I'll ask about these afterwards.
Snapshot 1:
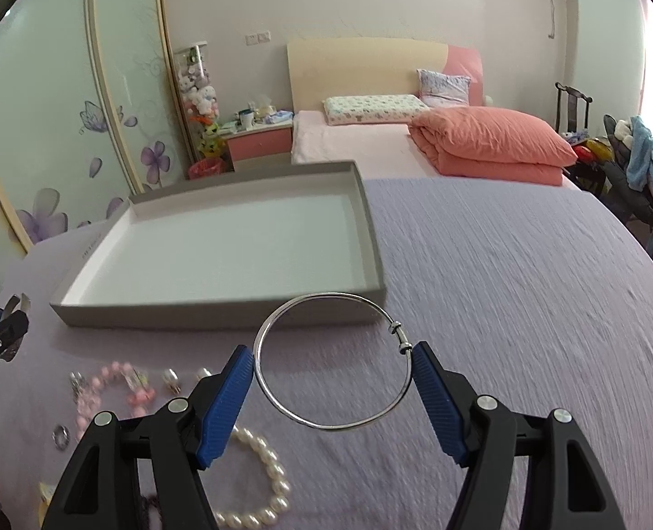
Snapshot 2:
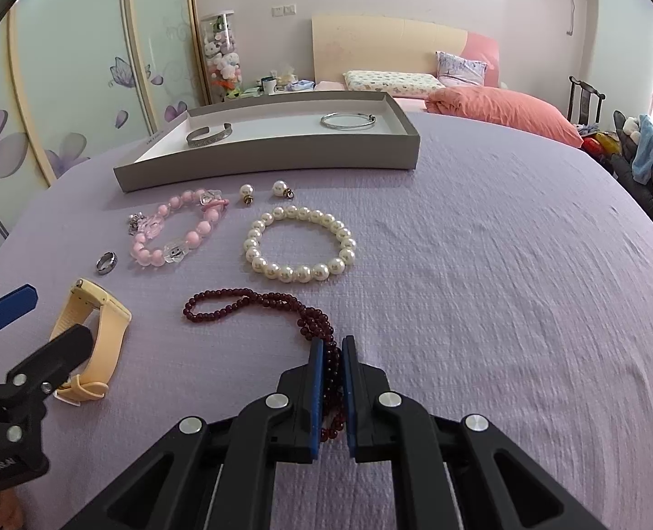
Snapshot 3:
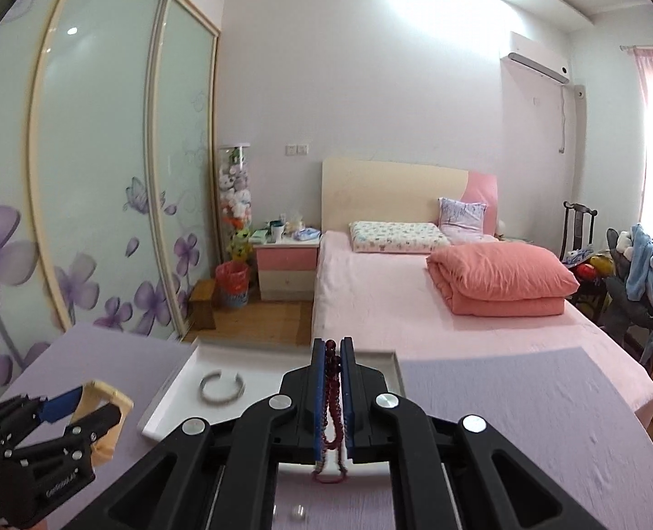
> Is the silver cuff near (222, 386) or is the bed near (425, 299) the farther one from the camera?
The bed.
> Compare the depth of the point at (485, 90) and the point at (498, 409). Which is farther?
The point at (485, 90).
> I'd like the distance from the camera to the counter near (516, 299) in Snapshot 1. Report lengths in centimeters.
18.7 cm.
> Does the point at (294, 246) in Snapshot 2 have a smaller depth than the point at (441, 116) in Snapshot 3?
Yep.
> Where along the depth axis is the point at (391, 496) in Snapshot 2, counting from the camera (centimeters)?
8.0 cm.
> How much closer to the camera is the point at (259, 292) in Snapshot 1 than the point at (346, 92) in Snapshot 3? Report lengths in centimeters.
165.3 cm.
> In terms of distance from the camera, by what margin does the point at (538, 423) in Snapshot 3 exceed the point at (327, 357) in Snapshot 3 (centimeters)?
15.0 cm.
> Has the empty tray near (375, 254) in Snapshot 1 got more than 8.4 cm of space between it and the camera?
Yep.
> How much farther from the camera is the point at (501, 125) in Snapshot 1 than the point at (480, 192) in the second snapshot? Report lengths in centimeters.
64.1 cm.
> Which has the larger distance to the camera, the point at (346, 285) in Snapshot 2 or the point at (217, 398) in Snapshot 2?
The point at (346, 285) in Snapshot 2.
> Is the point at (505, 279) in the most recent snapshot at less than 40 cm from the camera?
Nope.
